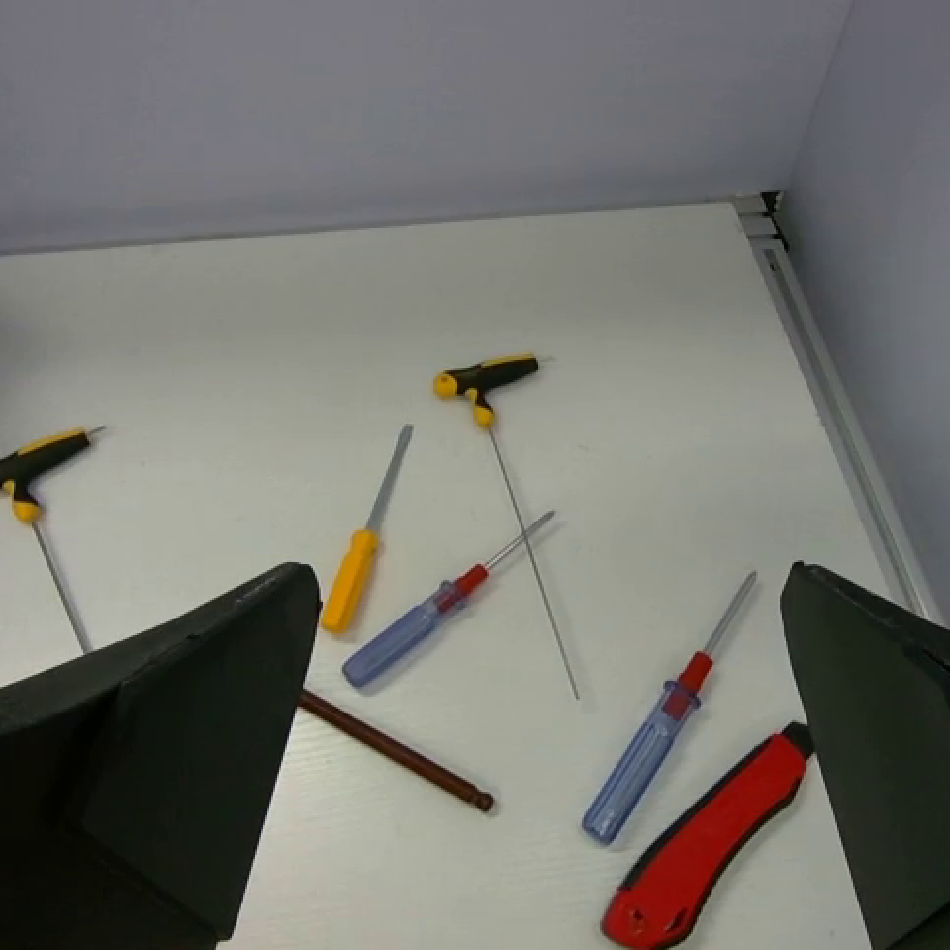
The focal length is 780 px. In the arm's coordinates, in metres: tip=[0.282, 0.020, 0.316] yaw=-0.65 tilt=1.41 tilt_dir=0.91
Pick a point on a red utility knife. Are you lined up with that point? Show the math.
Red utility knife: pixel (656, 909)
Where the gripper would land, going straight down: (527, 819)
Error right in the picture: about 0.063 m
Error up in the picture: about -0.044 m
Picture right, in the arm's axes = (cos(yaw), sin(yaw)) = (cos(-0.65), sin(-0.65)) = (0.796, -0.605)
Picture up, in the arm's axes = (-sin(yaw), cos(yaw)) = (0.605, 0.796)
Move = error right * picture right + error up * picture up = 0.063 * (0.796, -0.605) + (-0.044) * (0.605, 0.796) = (0.024, -0.073) m
Goal = tip + move = (0.282, 0.020) + (0.024, -0.073) = (0.306, -0.053) m
Length of the move = sqrt(0.024^2 + (-0.073)^2) = 0.077 m
Lined up (within 0.02 m)? 0.077 >= 0.02, so no
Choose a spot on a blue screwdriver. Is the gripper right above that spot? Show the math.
Blue screwdriver: pixel (404, 634)
Where the gripper would land, going straight down: (527, 819)
Error right in the picture: about -0.073 m
Error up in the picture: about 0.098 m
Picture right, in the arm's axes = (cos(yaw), sin(yaw)) = (cos(-0.65), sin(-0.65)) = (0.796, -0.605)
Picture up, in the arm's axes = (-sin(yaw), cos(yaw)) = (0.605, 0.796)
Move = error right * picture right + error up * picture up = -0.073 * (0.796, -0.605) + 0.098 * (0.605, 0.796) = (0.001, 0.122) m
Goal = tip + move = (0.282, 0.020) + (0.001, 0.122) = (0.283, 0.142) m
Length of the move = sqrt(0.001^2 + 0.122^2) = 0.122 m
Lined up (within 0.02 m)? 0.122 >= 0.02, so no
